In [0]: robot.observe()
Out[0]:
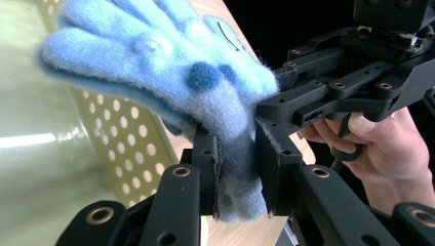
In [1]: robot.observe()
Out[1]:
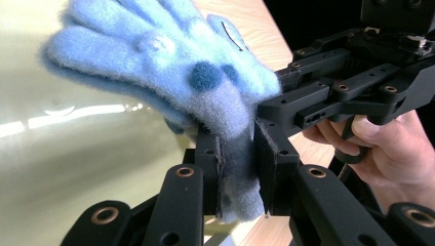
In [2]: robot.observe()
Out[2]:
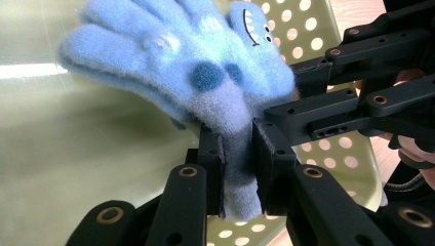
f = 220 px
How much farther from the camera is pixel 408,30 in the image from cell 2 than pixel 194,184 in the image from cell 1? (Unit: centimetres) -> 6.2
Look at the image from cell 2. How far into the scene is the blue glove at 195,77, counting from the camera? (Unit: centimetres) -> 8.8
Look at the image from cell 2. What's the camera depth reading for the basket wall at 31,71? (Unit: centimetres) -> 11.9
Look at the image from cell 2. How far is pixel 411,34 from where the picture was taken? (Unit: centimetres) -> 11.9
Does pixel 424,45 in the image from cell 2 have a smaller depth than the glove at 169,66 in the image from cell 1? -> No.
